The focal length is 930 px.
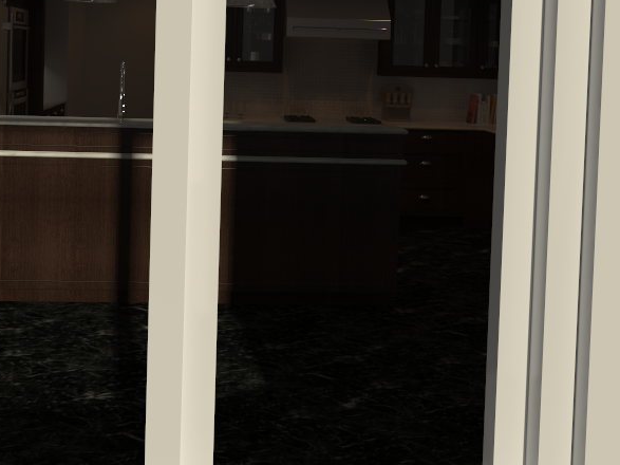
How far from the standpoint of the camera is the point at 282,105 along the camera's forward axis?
346 inches

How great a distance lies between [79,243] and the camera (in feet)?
18.1

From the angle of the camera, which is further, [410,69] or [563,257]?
[410,69]

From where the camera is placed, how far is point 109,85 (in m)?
12.0

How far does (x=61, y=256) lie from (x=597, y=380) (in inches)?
167

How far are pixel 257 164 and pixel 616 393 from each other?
391 centimetres

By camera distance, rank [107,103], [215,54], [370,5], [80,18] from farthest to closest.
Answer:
[107,103]
[80,18]
[370,5]
[215,54]

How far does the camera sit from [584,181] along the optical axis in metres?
1.77

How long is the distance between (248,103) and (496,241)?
7.05 m

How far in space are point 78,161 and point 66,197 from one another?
8.9 inches

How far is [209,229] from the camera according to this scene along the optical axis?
5.78 feet

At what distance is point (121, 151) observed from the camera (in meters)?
5.44

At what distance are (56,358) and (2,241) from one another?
1.13 metres

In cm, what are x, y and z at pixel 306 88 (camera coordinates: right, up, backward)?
(-3, 136, -878)

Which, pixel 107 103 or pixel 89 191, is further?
pixel 107 103

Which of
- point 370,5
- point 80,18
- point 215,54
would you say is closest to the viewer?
point 215,54

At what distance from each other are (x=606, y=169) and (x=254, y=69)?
6893mm

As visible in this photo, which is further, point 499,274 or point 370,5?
point 370,5

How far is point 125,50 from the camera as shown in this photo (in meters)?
11.9

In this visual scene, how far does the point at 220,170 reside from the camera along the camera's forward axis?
5.71 ft

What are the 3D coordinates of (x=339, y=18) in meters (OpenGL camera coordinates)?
(0.27, 1.88, -8.11)

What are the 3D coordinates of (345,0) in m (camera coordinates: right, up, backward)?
(0.33, 2.08, -8.26)

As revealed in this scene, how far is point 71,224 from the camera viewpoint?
550cm
